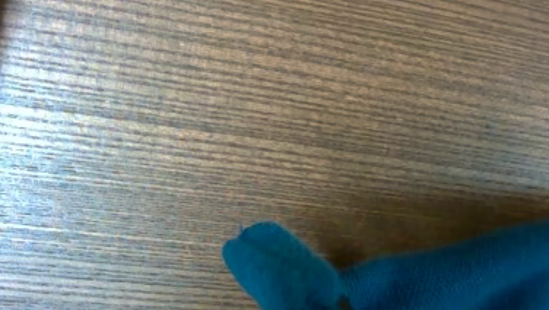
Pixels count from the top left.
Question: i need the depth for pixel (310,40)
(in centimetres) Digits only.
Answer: 15.4

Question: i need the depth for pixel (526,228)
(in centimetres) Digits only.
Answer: 15.5

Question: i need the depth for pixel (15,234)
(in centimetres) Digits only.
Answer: 14.2

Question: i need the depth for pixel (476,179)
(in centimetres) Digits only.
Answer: 15.7

